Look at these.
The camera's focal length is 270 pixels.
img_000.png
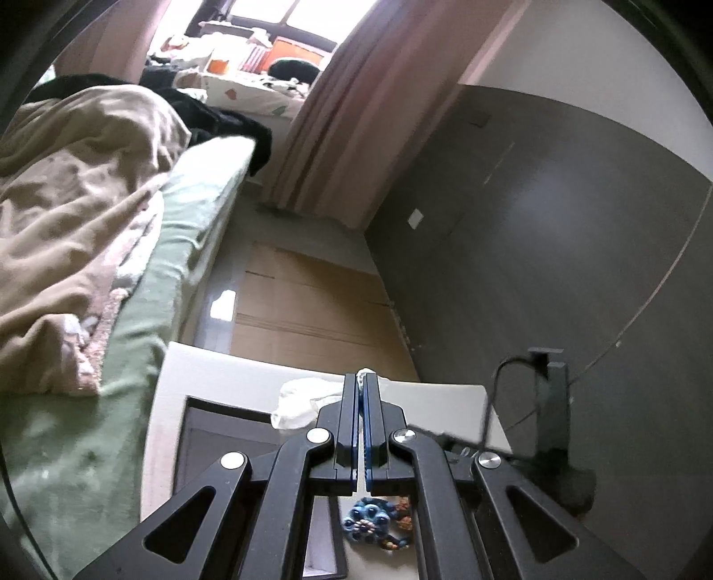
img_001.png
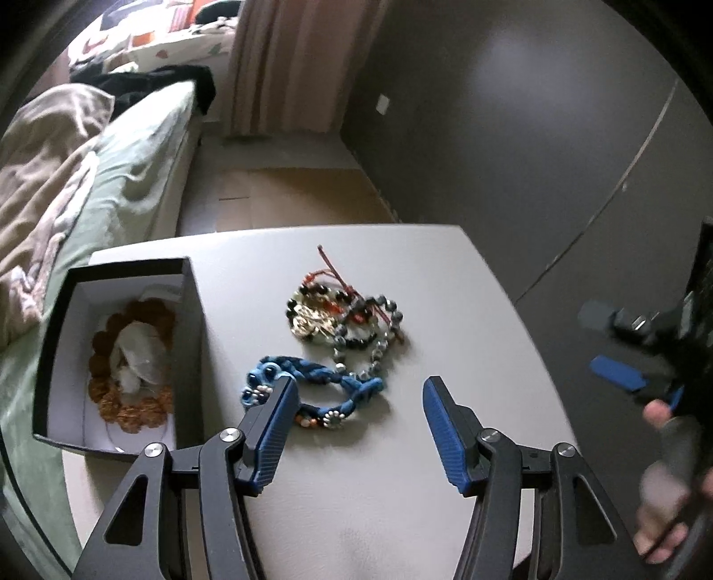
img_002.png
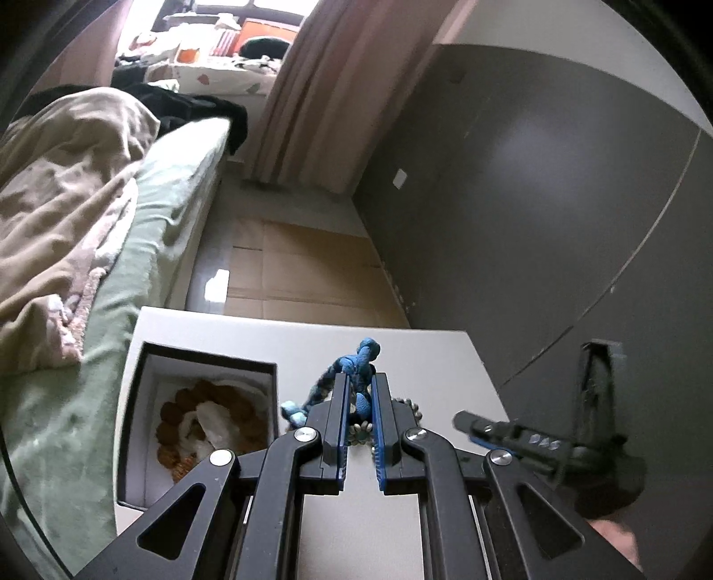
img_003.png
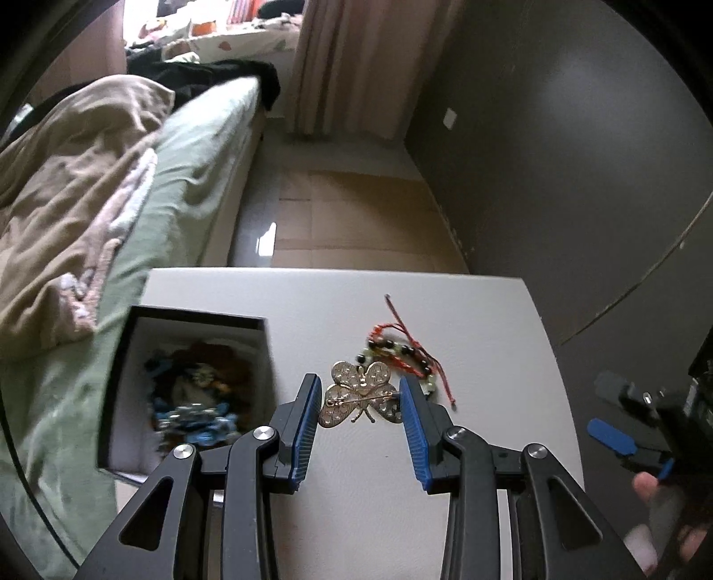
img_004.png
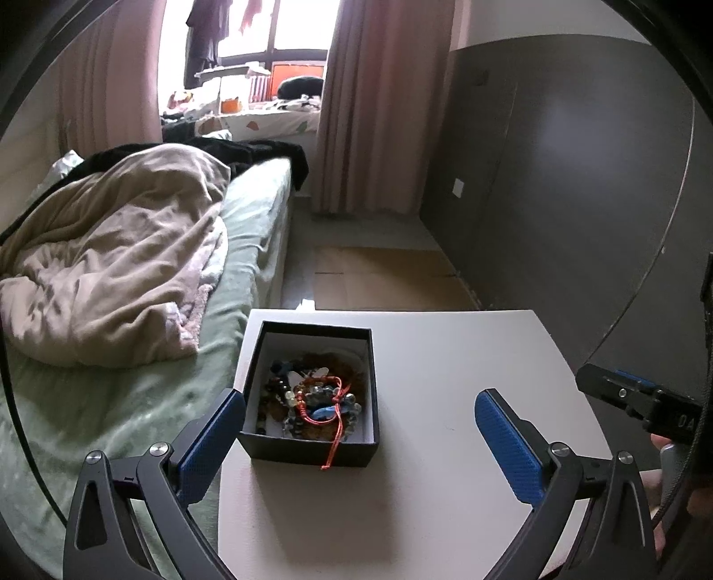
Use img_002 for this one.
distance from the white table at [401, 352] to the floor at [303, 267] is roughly eighty centimetres
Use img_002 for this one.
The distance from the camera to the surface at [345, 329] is thirty-two centimetres.
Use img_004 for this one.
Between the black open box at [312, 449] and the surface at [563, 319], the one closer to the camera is the black open box at [312, 449].
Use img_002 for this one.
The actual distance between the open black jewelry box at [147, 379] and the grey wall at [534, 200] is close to eighty-six centimetres.
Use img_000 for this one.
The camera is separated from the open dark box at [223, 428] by seventeen centimetres.
